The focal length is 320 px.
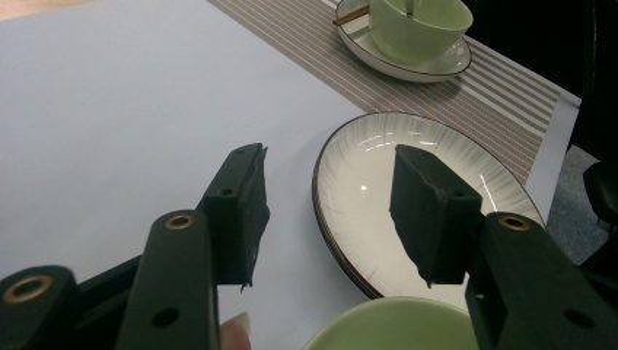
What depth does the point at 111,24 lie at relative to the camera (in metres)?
0.328

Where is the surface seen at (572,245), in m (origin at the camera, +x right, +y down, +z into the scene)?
(1.000, 0.270, 1.179)

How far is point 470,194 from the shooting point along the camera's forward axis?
7.7 centimetres

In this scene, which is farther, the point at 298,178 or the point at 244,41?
the point at 244,41

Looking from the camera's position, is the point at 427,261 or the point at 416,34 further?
the point at 416,34

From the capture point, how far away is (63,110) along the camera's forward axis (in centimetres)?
25.1

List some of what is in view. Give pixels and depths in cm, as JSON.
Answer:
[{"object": "white plate", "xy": [379, 190], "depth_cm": 25.9}]

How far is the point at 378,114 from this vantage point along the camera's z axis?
27.1cm

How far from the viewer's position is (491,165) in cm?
27.3

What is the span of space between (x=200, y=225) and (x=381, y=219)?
18.9 centimetres

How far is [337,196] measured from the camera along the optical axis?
0.780 ft

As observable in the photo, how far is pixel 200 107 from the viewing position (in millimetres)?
286

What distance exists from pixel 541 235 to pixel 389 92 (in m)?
0.316

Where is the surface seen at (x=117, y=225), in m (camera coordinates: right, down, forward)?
(-0.125, 0.034, 0.207)

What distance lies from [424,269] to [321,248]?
14.9cm

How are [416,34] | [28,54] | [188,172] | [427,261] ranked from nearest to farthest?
1. [427,261]
2. [188,172]
3. [28,54]
4. [416,34]

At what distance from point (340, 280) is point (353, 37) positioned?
0.308m

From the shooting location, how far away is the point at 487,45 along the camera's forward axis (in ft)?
1.732
